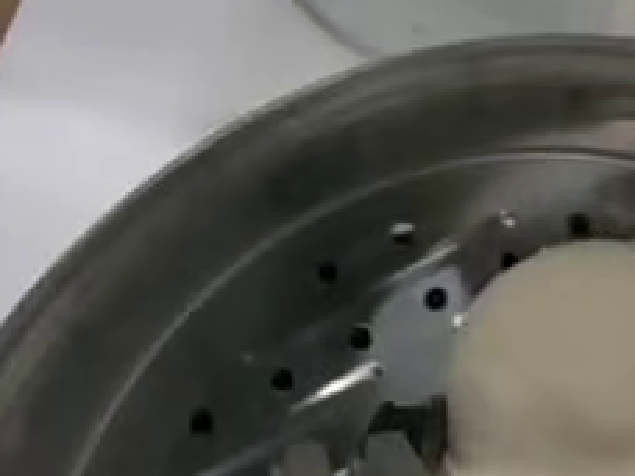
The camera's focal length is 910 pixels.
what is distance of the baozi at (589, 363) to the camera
217 mm.

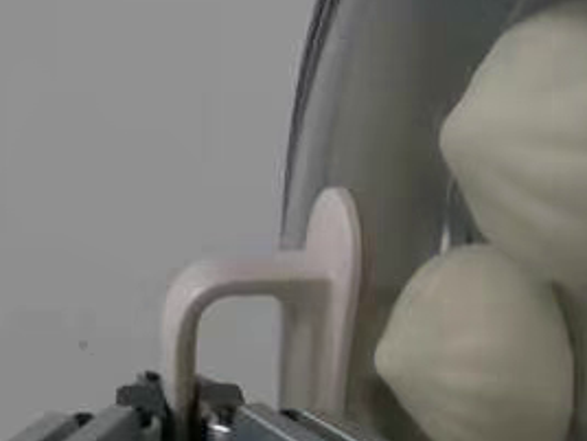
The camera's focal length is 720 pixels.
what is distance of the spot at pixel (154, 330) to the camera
486 mm.

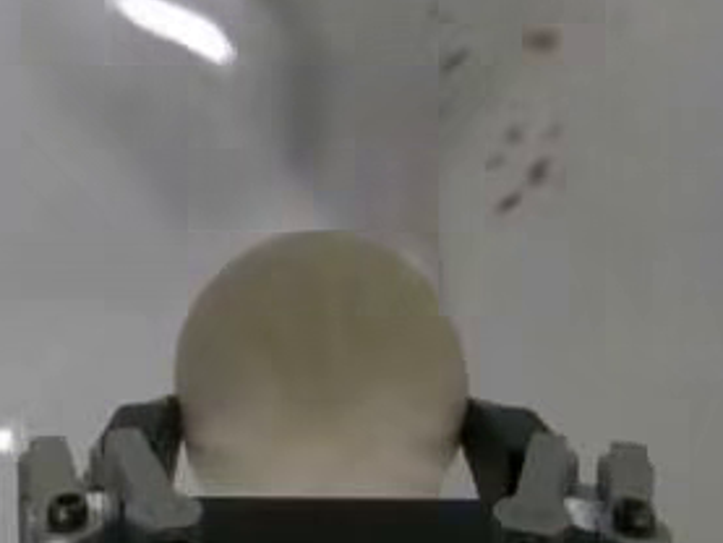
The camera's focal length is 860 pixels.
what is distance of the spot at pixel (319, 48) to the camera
347 mm.

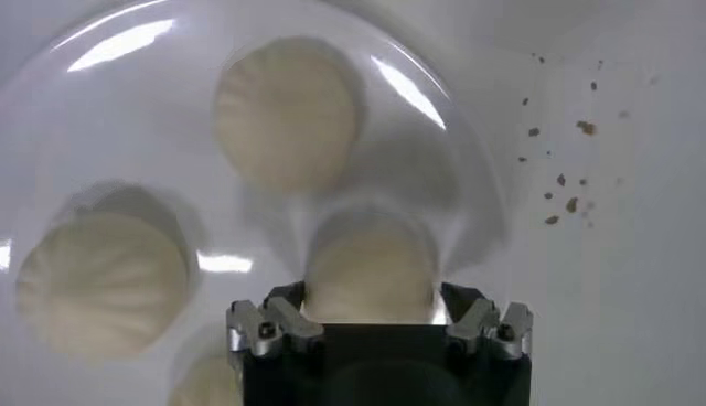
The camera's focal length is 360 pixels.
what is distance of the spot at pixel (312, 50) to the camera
214 mm.

